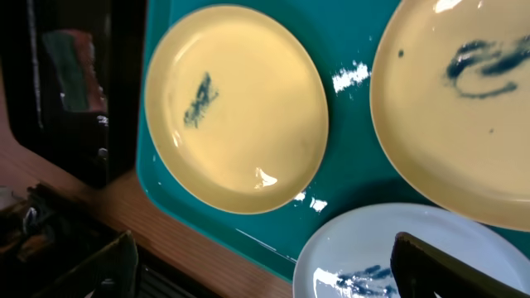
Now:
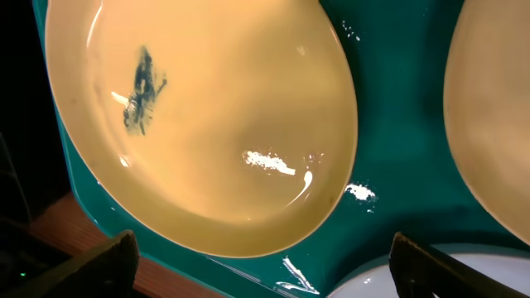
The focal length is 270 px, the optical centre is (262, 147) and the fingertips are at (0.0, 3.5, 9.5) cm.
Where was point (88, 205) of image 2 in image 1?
[144, 179]
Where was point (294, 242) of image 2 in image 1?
[286, 202]
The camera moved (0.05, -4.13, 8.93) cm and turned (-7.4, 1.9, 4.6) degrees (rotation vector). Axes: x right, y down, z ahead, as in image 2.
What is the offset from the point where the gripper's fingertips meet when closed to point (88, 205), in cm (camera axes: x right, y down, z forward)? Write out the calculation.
Match in image 1: (144, 179)
Lens distortion: small
Without the rotation = (144, 179) rotated by (7.4, -1.9, -4.6) degrees = (136, 154)
Shift in y = 154 - 205 = -51 px
Pixels from centre = 154 - 147 = 7 px
Depth = (focal length * move down - pixels from centre * move ahead) / shift = (270 * (-4.13) - 7 * 8.93) / (-51) = (-1115.1 - 62.51) / (-51) = -1177.61 / (-51) = 23.1 cm
Right of the camera: about -15.1 cm
Down from the camera: about 5.0 cm
From the fingertips = (right, down, depth) - fingertips = (-15.1, 5.0, 23.1) - (0.0, 3.5, 9.5) = (-15.1, 1.5, 13.6) cm
Between the fingers? no
